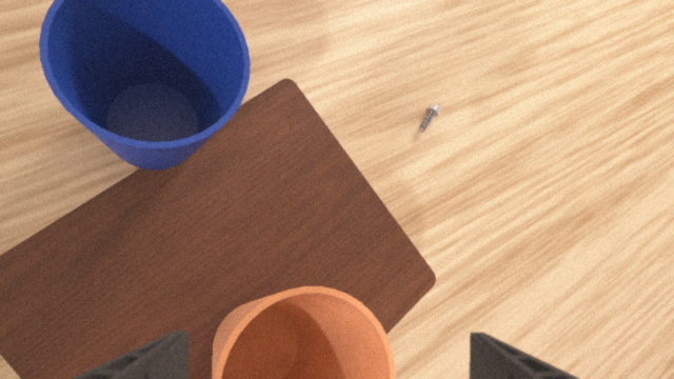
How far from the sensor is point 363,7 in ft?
1.267

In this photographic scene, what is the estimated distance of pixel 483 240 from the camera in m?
0.391

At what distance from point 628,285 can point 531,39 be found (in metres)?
0.262

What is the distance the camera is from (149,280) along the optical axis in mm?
289

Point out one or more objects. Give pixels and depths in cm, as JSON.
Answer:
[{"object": "bolt", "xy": [432, 114], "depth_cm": 38.3}, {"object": "cup", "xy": [302, 339], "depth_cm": 30.6}]

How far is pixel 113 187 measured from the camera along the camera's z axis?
291mm

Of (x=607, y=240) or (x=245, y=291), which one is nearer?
(x=245, y=291)

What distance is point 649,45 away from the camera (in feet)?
1.715

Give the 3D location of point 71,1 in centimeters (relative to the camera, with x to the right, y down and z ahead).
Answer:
(-11.9, -8.4, 20.2)

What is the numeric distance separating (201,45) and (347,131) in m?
0.138

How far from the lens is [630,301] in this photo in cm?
44.2

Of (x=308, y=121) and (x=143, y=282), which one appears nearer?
(x=143, y=282)

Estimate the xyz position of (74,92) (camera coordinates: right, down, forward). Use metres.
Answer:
(-0.130, -0.048, 0.223)

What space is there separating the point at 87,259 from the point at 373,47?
26.7 cm

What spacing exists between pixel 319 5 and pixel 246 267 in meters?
0.218

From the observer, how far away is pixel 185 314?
294 millimetres

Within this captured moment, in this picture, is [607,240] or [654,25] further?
[654,25]

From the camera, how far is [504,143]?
1.371 ft
